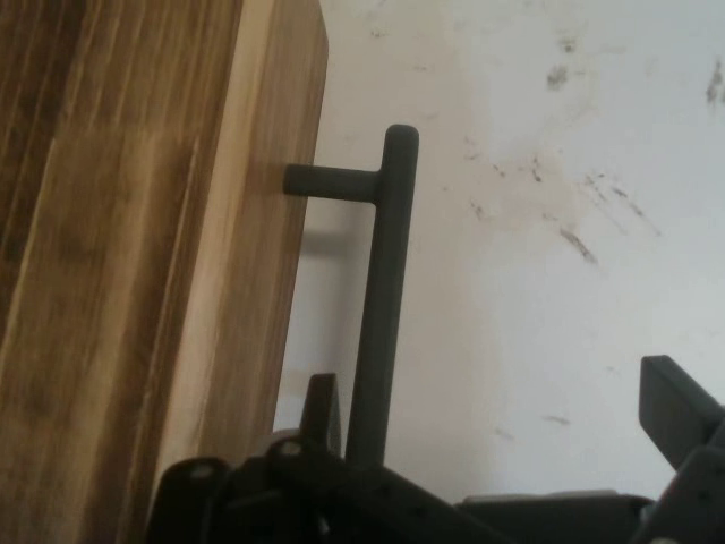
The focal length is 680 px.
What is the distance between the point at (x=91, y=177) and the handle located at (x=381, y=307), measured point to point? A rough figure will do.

approx 12 centimetres

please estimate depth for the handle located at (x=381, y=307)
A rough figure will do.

It's 27 centimetres away.

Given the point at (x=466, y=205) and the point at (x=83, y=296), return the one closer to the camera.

The closer one is the point at (x=83, y=296).

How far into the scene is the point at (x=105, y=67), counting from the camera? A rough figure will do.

Around 23 centimetres.

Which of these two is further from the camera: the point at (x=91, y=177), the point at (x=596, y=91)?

the point at (x=596, y=91)

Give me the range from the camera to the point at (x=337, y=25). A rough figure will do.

The depth is 39 centimetres.

